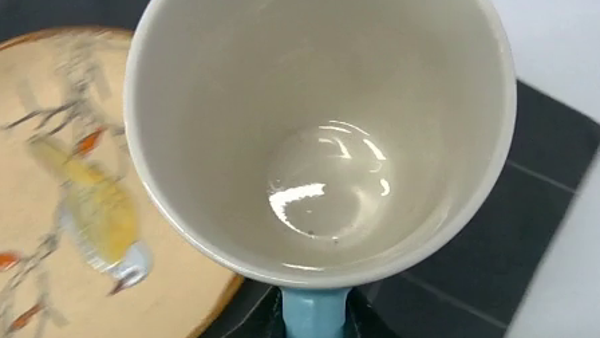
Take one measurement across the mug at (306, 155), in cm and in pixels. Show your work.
Physical size ≈ 7.5 cm
Opposite edges: (131, 47), (447, 242)
Apparent size = √((447 - 131)² + (242 - 47)²) = 371 px
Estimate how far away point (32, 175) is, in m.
0.29
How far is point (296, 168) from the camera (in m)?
0.16
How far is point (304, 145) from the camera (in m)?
0.16
